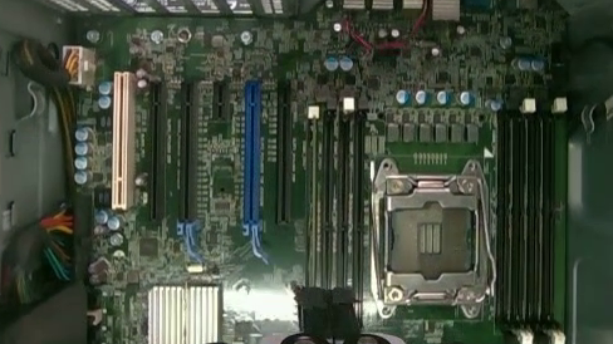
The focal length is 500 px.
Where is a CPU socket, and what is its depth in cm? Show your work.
Position in the image: (432, 217)
Edge pixels: (433, 175), (433, 304)
Size in pixels = 304 − 175 = 129 px
Actual size ≈ 8.3 cm
Depth = focal length × actual size / size in pixels = 500 × 8.3 / 129 = 32.2 cm
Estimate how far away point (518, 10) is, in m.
0.325
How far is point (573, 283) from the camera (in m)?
0.318
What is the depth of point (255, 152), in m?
0.316
